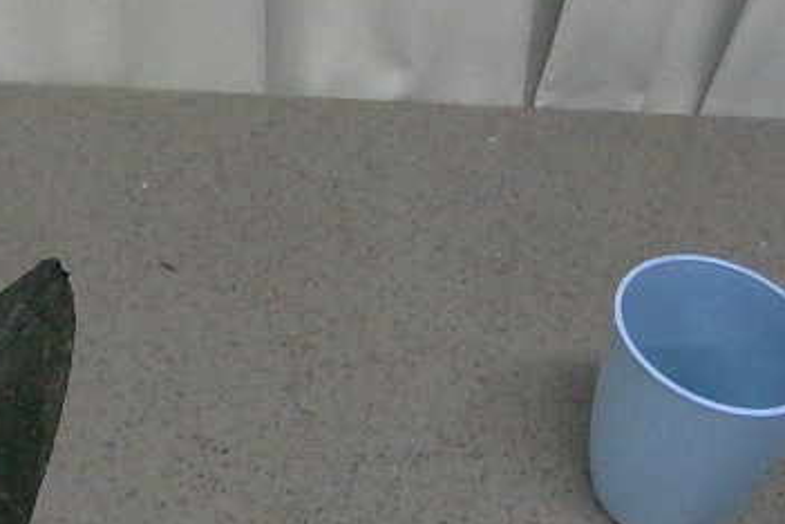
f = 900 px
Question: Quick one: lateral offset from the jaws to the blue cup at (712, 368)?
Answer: Right 147 millimeters.

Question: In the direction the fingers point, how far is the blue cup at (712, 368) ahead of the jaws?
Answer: About 207 millimeters.

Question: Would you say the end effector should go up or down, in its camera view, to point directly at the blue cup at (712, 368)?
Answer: Down.

